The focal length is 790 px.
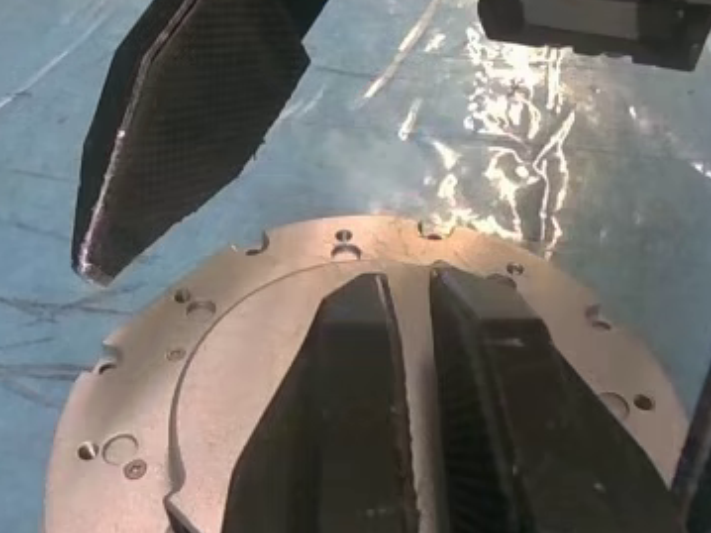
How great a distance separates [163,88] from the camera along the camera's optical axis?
102mm

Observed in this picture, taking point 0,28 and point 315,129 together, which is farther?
point 0,28

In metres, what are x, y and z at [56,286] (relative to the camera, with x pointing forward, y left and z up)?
(0.186, 0.073, -0.005)

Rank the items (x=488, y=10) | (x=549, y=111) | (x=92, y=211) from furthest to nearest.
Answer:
(x=549, y=111) > (x=488, y=10) > (x=92, y=211)

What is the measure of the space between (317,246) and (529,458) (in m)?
0.080

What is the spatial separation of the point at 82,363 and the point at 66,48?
0.457 ft

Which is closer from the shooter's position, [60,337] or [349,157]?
[60,337]

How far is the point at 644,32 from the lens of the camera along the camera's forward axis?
4.37 inches

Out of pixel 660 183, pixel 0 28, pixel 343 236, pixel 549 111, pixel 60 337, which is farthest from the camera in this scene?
pixel 0 28

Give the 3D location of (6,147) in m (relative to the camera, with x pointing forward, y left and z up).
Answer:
(0.224, 0.103, 0.035)

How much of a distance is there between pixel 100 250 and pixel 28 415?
7.8cm

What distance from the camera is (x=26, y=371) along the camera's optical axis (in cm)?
16.9

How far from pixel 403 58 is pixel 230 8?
152mm

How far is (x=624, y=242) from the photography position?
0.195m

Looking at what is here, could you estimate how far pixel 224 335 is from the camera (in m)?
0.124

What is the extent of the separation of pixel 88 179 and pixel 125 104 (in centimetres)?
1.1

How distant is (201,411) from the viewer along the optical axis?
0.113m

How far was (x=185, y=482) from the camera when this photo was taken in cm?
10.4

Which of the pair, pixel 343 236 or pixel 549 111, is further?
pixel 549 111

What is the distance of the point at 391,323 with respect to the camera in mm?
82

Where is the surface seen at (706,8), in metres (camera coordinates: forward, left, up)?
(0.109, -0.049, 0.036)

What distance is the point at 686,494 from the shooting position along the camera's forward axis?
70mm
